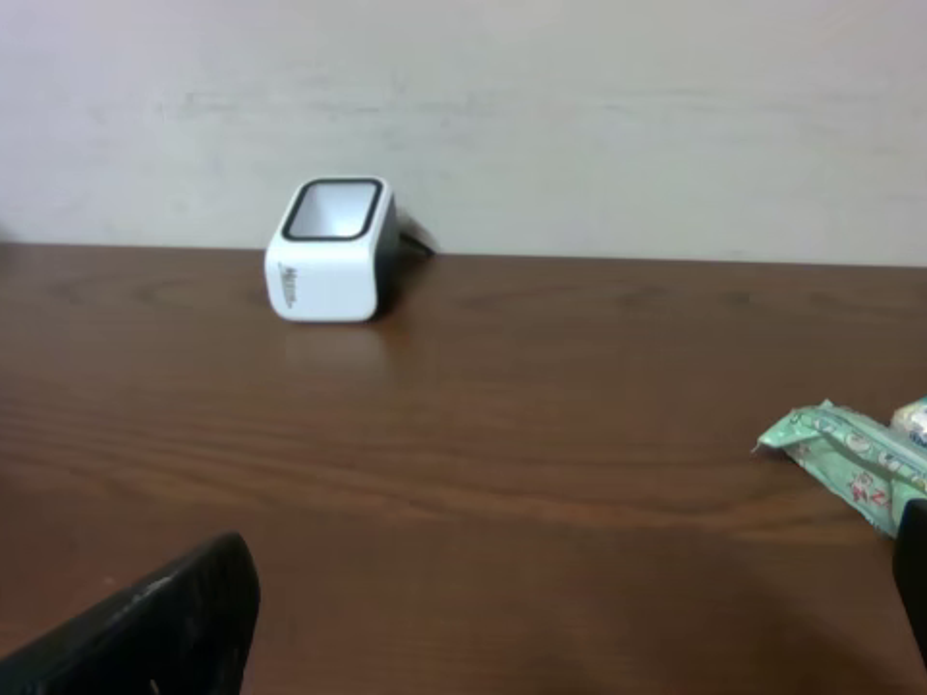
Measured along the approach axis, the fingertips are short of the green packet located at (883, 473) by 17.3 cm.
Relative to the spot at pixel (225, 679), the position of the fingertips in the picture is higher.
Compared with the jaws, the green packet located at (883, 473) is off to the right.
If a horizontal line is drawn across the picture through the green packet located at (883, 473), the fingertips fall below it.
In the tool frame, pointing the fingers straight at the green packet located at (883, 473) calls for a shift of 15.3 cm right and 10.8 cm down.
